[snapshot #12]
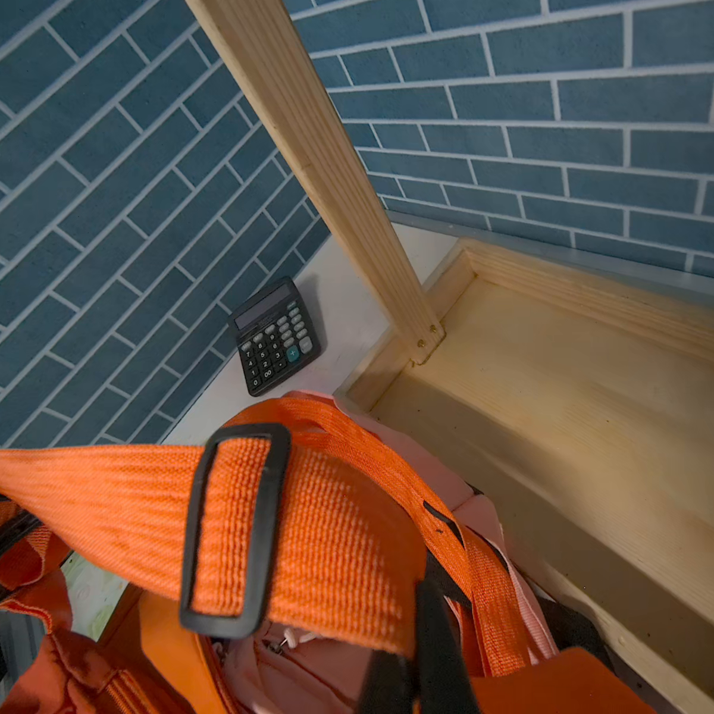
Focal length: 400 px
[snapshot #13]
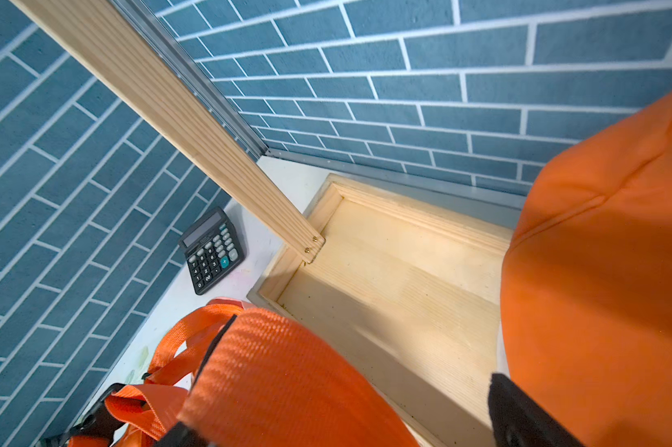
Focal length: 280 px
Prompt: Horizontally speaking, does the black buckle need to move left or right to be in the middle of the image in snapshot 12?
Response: Right.

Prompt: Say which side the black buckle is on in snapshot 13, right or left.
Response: Left.

